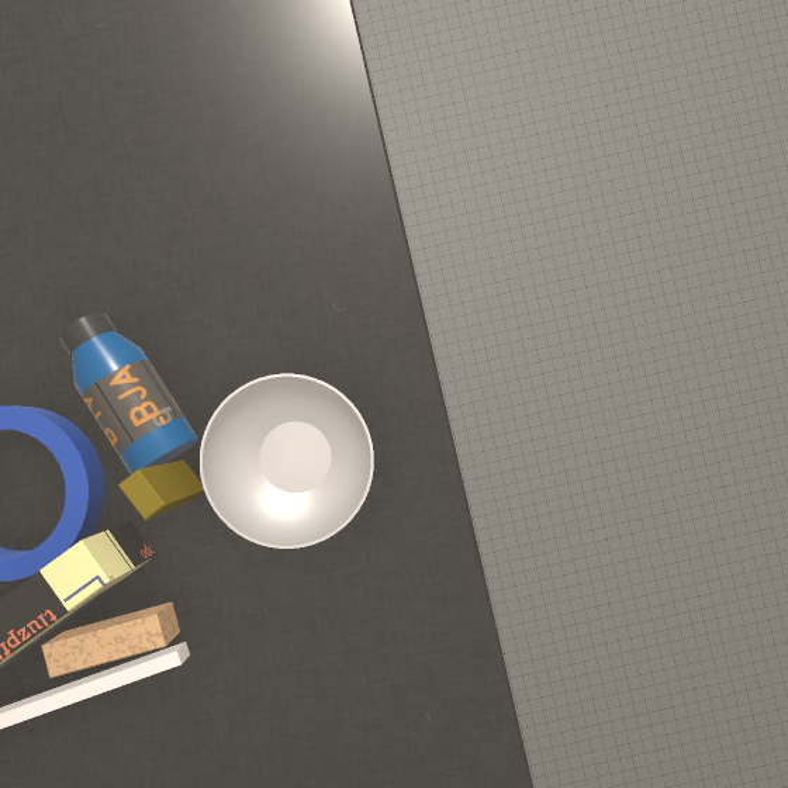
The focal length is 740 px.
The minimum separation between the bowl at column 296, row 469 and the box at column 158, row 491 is 0.009 m.
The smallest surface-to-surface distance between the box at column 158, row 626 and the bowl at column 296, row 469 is 0.068 m.
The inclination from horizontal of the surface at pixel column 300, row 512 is 39°.
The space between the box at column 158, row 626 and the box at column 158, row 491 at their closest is 0.061 m.
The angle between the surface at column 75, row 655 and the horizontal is 0°.
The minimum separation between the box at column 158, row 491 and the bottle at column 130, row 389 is 0.004 m.
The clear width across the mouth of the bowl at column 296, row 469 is 0.096 m.
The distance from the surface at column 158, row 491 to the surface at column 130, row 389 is 0.071 m.
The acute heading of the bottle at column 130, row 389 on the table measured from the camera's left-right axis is 57°.
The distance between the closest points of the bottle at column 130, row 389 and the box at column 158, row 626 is 0.079 m.
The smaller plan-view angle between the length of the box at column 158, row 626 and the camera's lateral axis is 15°.
